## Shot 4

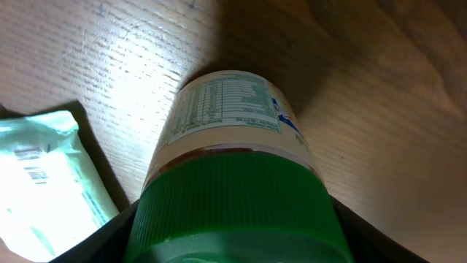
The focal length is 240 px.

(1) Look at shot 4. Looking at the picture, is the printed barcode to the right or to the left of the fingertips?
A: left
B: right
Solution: A
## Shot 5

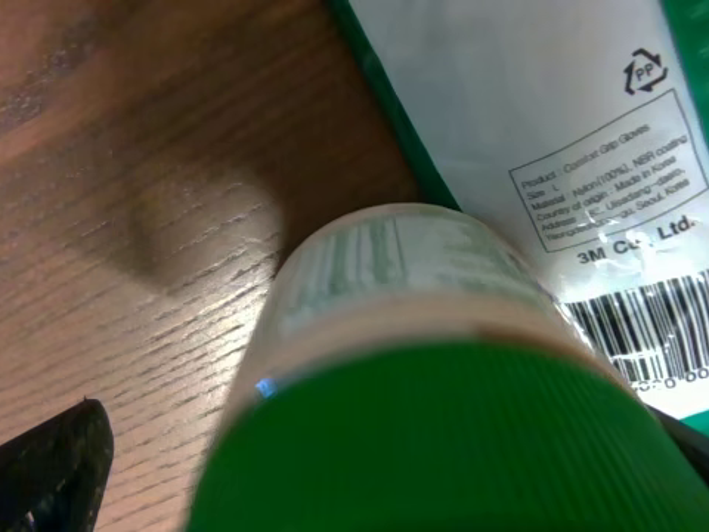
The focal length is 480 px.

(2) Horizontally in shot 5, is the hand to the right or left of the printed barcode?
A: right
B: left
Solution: B
